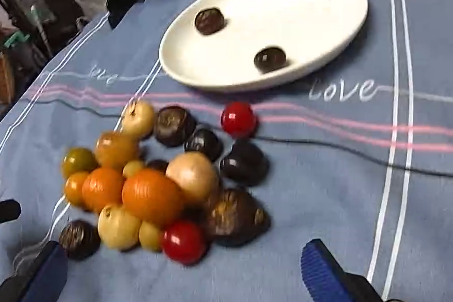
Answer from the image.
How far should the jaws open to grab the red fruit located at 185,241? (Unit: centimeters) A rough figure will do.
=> 3 centimeters.
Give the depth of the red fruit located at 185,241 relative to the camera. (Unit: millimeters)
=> 213 millimeters.
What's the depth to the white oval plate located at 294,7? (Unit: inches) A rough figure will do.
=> 14 inches.
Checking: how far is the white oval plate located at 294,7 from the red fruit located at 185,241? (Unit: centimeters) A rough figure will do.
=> 32 centimeters.
